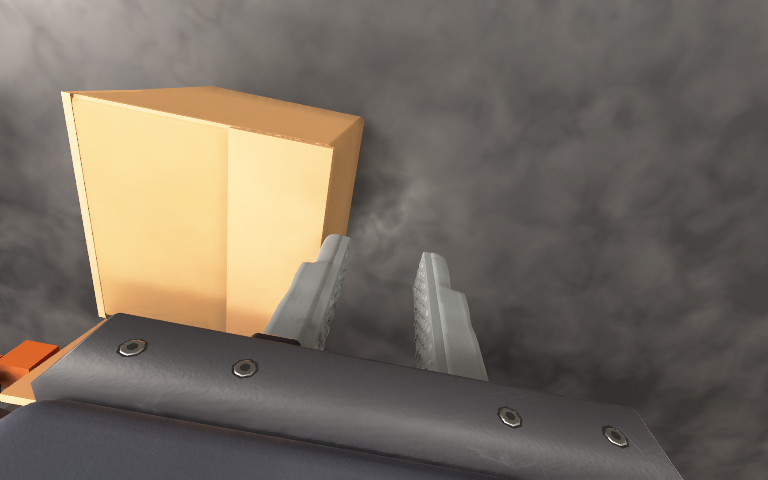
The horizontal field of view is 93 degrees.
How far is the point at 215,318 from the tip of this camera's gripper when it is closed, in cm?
10.6

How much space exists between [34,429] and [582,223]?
333 millimetres

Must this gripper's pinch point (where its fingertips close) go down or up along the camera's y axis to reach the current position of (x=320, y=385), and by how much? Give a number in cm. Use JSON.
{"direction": "down", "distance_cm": 1.6}

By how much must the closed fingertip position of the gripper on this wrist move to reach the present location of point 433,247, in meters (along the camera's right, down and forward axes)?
(0.044, -0.004, 0.156)

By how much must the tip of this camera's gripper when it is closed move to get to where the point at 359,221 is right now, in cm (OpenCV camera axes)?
(-2.1, -2.6, 15.0)

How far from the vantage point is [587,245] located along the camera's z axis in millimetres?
311

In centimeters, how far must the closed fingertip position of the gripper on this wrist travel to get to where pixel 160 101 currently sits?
13.5

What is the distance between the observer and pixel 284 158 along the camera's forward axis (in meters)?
0.158

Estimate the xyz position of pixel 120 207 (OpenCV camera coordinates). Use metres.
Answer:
(-0.128, -0.016, 0.177)

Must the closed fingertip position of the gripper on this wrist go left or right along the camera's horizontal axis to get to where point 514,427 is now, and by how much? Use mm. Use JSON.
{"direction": "right", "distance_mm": 24}

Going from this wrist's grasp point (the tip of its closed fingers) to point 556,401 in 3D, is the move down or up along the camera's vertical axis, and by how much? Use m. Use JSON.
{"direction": "down", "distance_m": 0.023}

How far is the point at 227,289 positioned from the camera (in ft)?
0.616

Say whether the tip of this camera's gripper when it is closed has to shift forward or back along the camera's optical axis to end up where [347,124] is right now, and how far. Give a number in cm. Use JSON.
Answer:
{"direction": "forward", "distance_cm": 6.3}

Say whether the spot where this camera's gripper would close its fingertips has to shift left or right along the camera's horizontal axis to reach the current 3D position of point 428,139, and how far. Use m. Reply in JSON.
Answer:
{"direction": "right", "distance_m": 0.035}

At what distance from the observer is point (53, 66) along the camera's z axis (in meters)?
0.275

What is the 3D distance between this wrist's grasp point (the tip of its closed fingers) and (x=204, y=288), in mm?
101

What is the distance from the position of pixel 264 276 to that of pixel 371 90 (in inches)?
6.45

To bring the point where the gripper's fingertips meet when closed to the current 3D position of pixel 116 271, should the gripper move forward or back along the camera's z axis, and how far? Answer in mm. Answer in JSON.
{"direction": "forward", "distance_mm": 29}

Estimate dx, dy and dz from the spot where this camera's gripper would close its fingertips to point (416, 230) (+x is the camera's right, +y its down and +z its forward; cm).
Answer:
(2.8, -1.9, 15.0)

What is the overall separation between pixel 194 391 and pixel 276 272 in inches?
4.86
